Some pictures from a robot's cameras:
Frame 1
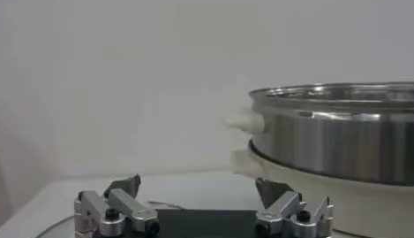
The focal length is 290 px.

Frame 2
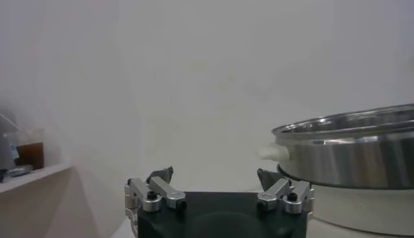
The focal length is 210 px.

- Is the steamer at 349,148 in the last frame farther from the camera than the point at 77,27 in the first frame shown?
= No
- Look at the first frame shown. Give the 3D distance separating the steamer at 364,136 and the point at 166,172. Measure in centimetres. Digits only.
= 53.0
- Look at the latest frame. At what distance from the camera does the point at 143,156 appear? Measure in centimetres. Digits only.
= 70.8
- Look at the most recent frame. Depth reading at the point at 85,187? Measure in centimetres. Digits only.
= 72.1
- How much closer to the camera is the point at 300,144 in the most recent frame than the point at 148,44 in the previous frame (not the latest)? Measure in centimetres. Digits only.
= 34.5
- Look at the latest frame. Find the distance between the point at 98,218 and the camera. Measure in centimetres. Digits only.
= 72.9
